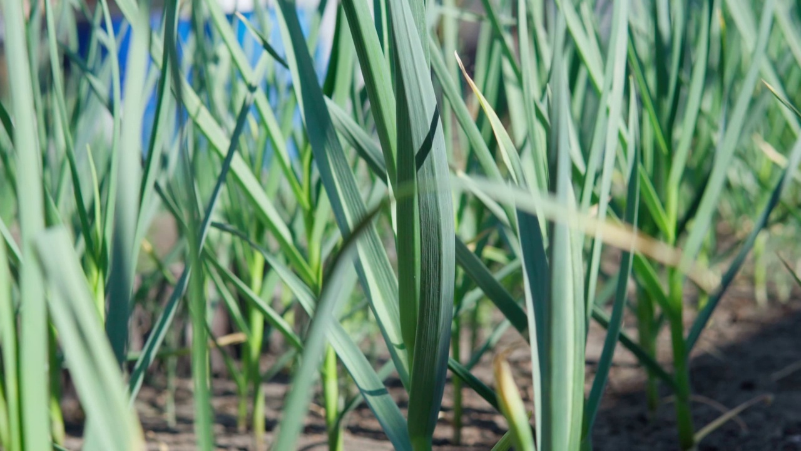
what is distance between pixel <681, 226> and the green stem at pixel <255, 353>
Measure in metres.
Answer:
Around 0.373 metres.
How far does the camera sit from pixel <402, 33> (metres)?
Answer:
Around 0.569 metres.
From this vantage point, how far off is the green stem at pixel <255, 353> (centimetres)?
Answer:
Around 84.2 centimetres.
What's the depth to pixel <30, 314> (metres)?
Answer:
Around 0.522 metres.
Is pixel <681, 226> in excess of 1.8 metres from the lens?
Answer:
Nope.
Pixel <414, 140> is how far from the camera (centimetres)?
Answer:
Around 58.5 centimetres.
